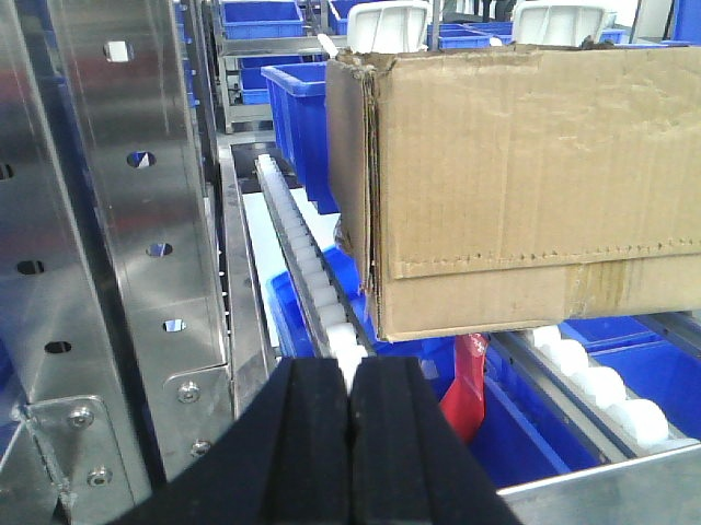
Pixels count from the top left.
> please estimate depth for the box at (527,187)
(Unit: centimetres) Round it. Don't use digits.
thirty-five centimetres
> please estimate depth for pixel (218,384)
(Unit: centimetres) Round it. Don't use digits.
thirty-two centimetres
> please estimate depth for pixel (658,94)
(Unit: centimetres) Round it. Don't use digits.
thirty-four centimetres
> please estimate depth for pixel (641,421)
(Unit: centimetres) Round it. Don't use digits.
thirty-one centimetres
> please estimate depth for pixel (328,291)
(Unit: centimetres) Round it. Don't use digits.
forty-eight centimetres
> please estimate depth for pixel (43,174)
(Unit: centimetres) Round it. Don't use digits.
twenty-four centimetres
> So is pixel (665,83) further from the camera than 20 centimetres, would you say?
yes
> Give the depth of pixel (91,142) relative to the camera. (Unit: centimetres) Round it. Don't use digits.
twenty-four centimetres
